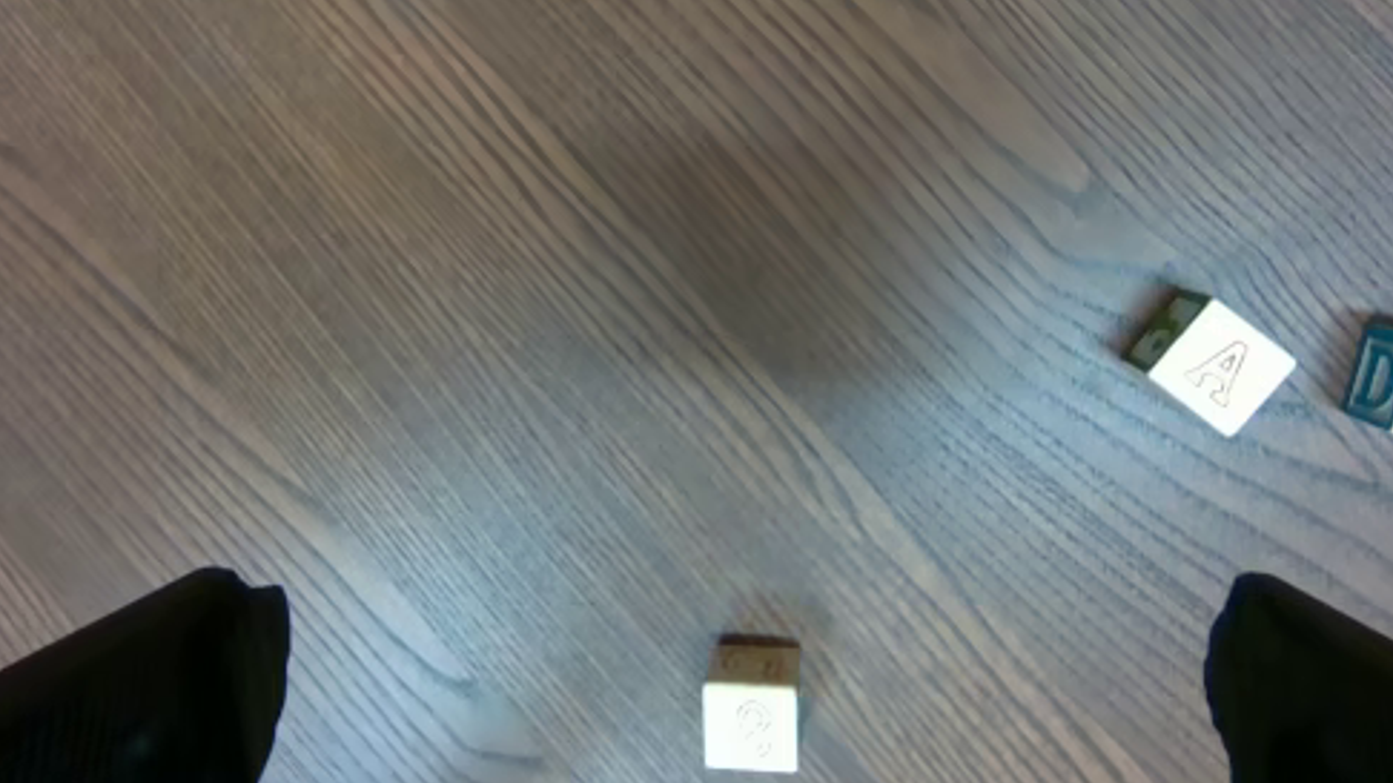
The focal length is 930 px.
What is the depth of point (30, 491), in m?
0.369
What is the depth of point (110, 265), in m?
0.354
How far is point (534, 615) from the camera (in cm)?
34.1
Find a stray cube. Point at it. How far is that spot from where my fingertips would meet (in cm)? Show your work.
Where the fingertips would meet: pixel (702, 627), depth ≈ 9.5 cm
Stray cube: pixel (749, 692), depth ≈ 30.1 cm
Ahead = object depth − fingertip depth = 30.1 − 9.5 = 20.6 cm
Right of the fingertips ≈ 1.3 cm
Down from the fingertips ≈ 9.4 cm
Total distance = √(ahead² + right² + down²) = √(20.6² + 1.3² + 9.4²) = 22.7 cm
